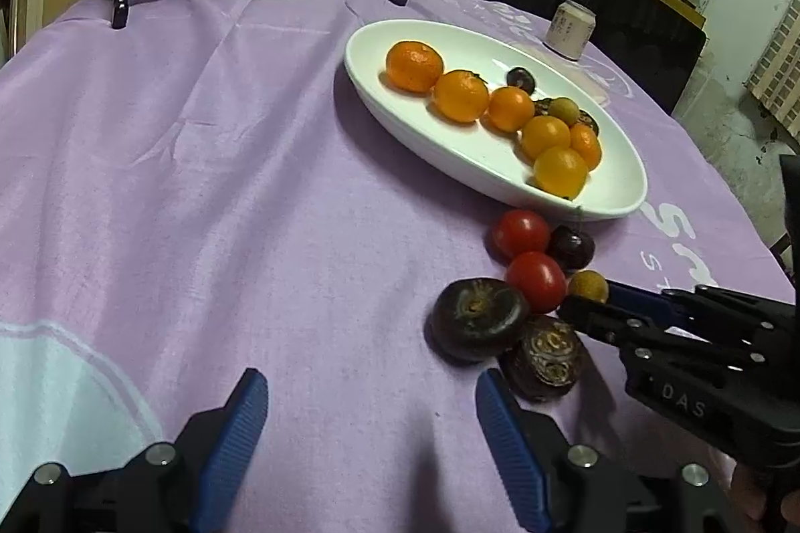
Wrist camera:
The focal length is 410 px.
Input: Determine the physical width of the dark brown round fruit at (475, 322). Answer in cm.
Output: Close to 3.8 cm.
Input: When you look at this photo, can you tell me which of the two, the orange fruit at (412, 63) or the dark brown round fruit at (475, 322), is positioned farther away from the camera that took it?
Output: It would be the orange fruit.
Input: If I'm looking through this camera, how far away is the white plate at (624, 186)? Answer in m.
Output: I'd say 0.271 m.
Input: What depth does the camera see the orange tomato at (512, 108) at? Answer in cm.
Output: About 26.9 cm from the camera.
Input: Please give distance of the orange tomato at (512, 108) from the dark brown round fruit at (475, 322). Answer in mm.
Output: My estimate is 185 mm.
